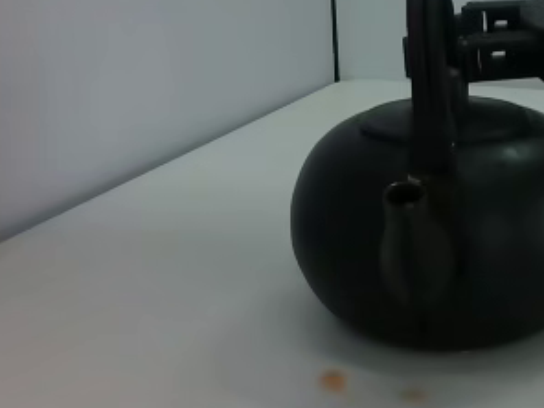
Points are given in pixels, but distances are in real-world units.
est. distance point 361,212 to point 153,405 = 0.11 m.
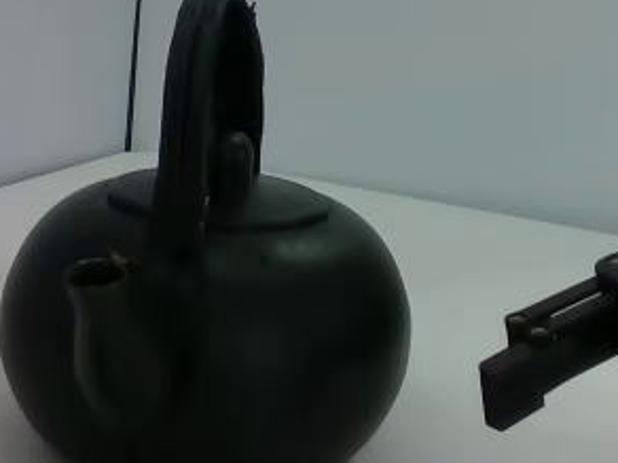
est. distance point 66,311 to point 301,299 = 0.07 m.
